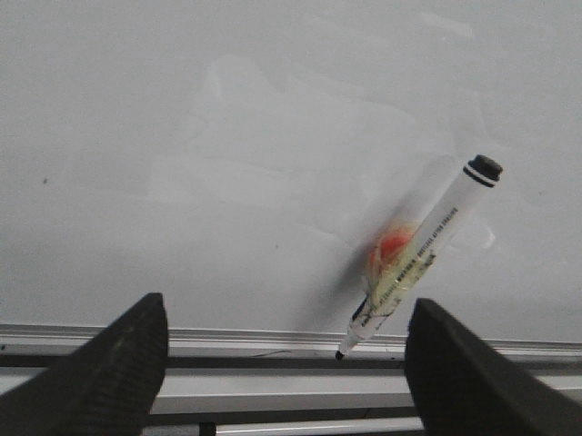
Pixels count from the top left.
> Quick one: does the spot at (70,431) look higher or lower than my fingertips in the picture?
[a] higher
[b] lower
b
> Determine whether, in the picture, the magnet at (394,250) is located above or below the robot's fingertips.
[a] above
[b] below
a
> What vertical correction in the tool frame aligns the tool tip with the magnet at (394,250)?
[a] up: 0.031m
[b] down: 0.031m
b
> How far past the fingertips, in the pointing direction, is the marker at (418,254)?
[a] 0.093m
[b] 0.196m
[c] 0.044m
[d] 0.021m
a
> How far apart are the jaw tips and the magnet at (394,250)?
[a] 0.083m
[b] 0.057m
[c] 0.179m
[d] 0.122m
d
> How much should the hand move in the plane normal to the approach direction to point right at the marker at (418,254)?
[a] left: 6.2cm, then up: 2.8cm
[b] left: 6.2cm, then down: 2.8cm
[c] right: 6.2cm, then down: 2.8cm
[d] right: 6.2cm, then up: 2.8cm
c
